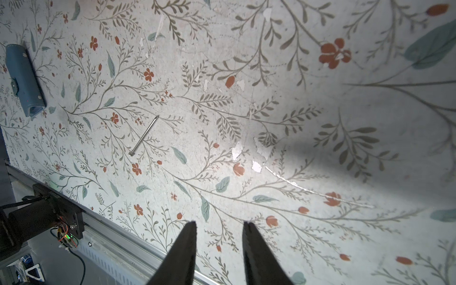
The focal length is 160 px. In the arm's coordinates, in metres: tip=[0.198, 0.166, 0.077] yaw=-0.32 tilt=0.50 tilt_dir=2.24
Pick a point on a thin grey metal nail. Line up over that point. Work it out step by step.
Thin grey metal nail: pixel (132, 152)
Where the gripper would land: (252, 180)
Gap right in the picture ≈ -0.173 m
Gap up in the picture ≈ 0.006 m
Picture right, in the arm's axes = (cos(yaw), sin(yaw)) = (cos(-0.32), sin(-0.32)) = (0.949, -0.315)
Picture up, in the arm's axes = (-sin(yaw), cos(yaw)) = (0.315, 0.949)
Move = gap right × picture right + gap up × picture up = -0.173 × (0.949, -0.315) + 0.006 × (0.315, 0.949) = (-0.162, 0.060) m
New position = tip + move = (0.198, 0.166) + (-0.162, 0.060) = (0.036, 0.226) m
Length of the move = √((-0.162)² + 0.060²) = 0.173 m
Already lined up (within 0.02 m)? 0.173 ≥ 0.02, so no
